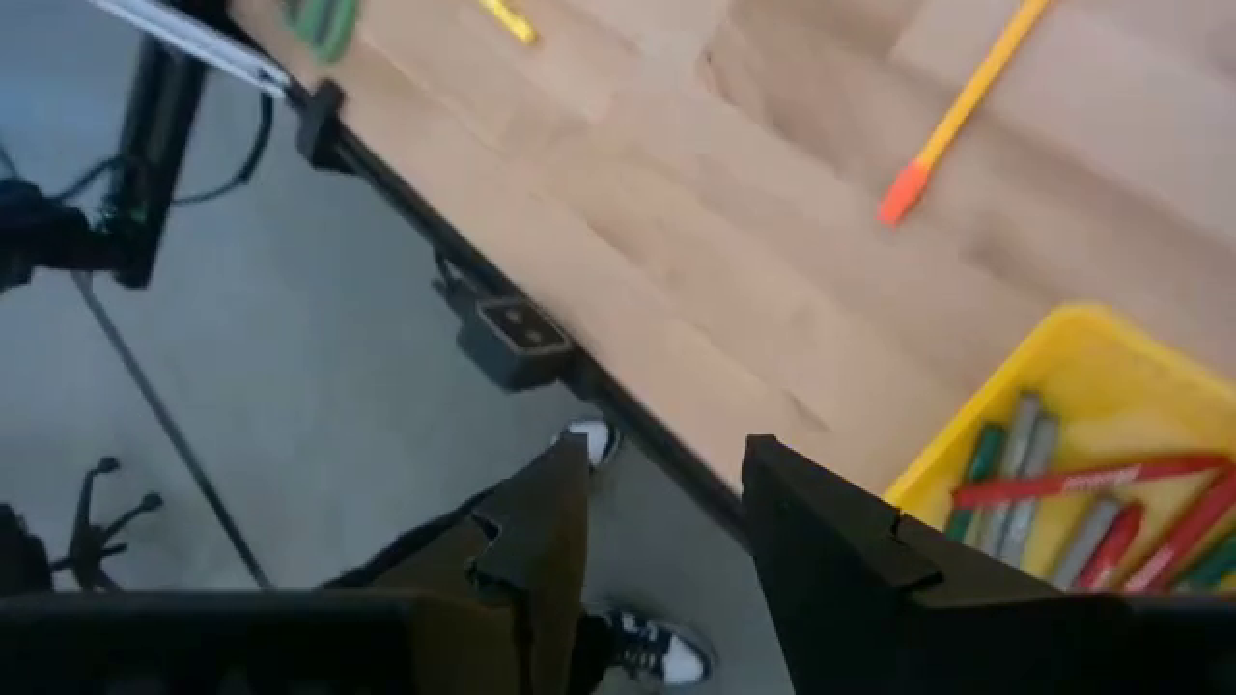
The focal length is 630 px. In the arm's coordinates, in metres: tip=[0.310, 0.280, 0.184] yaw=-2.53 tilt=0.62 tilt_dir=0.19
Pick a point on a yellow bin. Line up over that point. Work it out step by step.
Yellow bin: at (1140, 404)
Spot straight below the gripper: (881, 350)
Offset right in the image ≈ 0.090 m
Offset up in the image ≈ -0.013 m
Image right, in the arm's axes = (cos(yaw), sin(yaw)) = (cos(-2.53), sin(-2.53)) = (-0.819, -0.574)
Image up, in the arm's axes = (-sin(yaw), cos(yaw)) = (0.574, -0.819)
Move = offset right · image right + offset up · image up = 0.090 · (-0.819, -0.574) + (-0.013) · (0.574, -0.819) = (-0.081, -0.041) m
New position = tip + move = (0.310, 0.280) + (-0.081, -0.041) = (0.229, 0.239) m
Length of the move = √((-0.081)² + (-0.041)²) = 0.091 m
Lined up already (within 0.02 m)? 0.091 ≥ 0.02, so no
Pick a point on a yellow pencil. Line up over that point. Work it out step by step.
Yellow pencil: at (908, 186)
Spot straight below the gripper: (881, 350)
Offset right in the image ≈ 0.008 m
Offset up in the image ≈ 0.070 m
Image right, in the arm's axes = (cos(yaw), sin(yaw)) = (cos(-2.53), sin(-2.53)) = (-0.819, -0.574)
Image up, in the arm's axes = (-sin(yaw), cos(yaw)) = (0.574, -0.819)
Move = offset right · image right + offset up · image up = 0.008 · (-0.819, -0.574) + 0.070 · (0.574, -0.819) = (0.034, -0.062) m
New position = tip + move = (0.310, 0.280) + (0.034, -0.062) = (0.344, 0.218) m
Length of the move = √(0.034² + (-0.062)²) = 0.071 m
Lined up already (within 0.02 m)? 0.071 ≥ 0.02, so no
